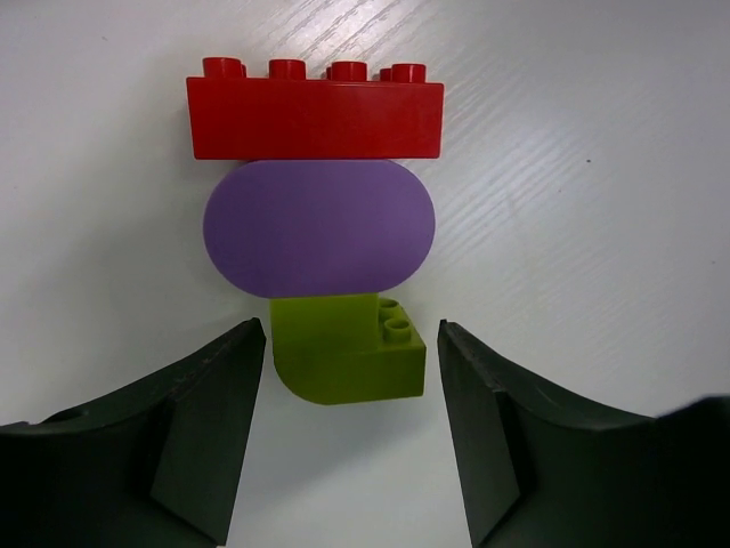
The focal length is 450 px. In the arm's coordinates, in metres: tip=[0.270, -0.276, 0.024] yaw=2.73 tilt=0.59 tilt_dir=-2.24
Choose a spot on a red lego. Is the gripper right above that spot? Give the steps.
Red lego: at (280, 117)
Where the gripper would land: (349, 330)
Error right in the image: about -0.019 m
Error up in the image: about 0.066 m
Image right, in the arm's axes = (cos(yaw), sin(yaw)) = (cos(2.73), sin(2.73)) = (-0.916, 0.400)
Image up, in the arm's axes = (-sin(yaw), cos(yaw)) = (-0.400, -0.916)
Move = error right * image right + error up * image up = -0.019 * (-0.916, 0.400) + 0.066 * (-0.400, -0.916) = (-0.009, -0.068) m
Goal = tip + move = (0.270, -0.276) + (-0.009, -0.068) = (0.261, -0.344) m
Distance to move = sqrt((-0.009)^2 + (-0.068)^2) = 0.069 m
Lined up (within 0.02 m)? 0.069 >= 0.02, so no
